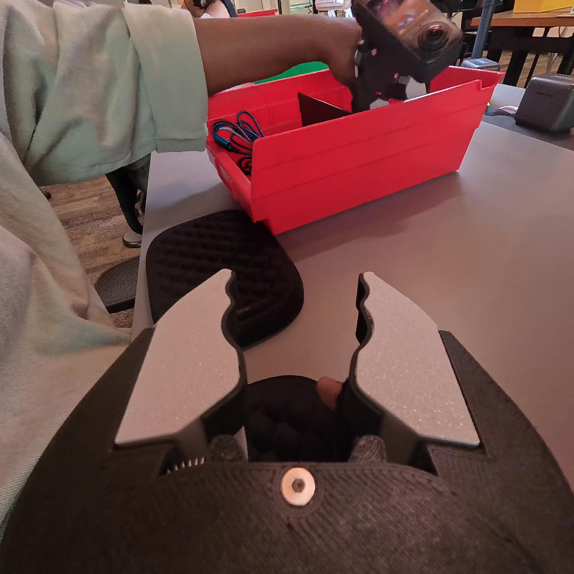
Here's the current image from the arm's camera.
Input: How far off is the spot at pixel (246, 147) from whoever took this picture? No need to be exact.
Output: 16 inches
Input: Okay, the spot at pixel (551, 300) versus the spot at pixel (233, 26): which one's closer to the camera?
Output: The spot at pixel (551, 300)
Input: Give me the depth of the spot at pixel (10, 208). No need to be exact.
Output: 10 inches
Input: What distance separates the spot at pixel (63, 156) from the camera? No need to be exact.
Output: 12 inches
